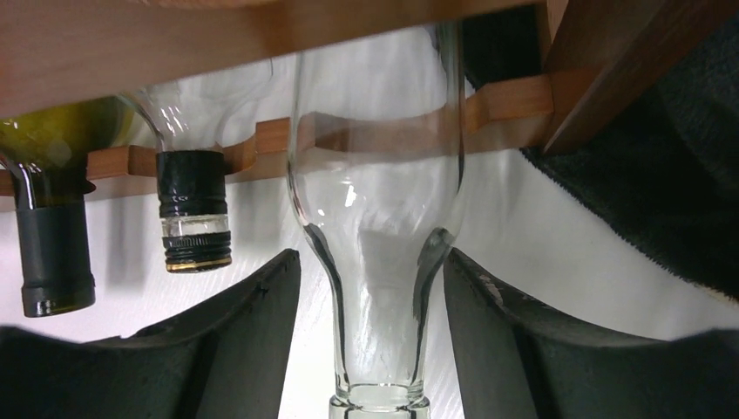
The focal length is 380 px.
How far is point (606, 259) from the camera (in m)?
0.160
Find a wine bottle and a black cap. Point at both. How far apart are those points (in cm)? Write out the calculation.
Wine bottle: pixel (50, 137), depth: about 18.9 cm
Black cap: pixel (57, 290), depth: about 19.0 cm
Offset across the image: about 7.8 cm
Depth offset = 19.0 - 18.9 = 0.1 cm
Straight-line distance = sqrt(offset across the image^2 + depth offset^2) = sqrt(7.8^2 + 0.1^2) = 7.8 cm
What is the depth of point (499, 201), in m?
0.174
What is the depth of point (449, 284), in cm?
13.4
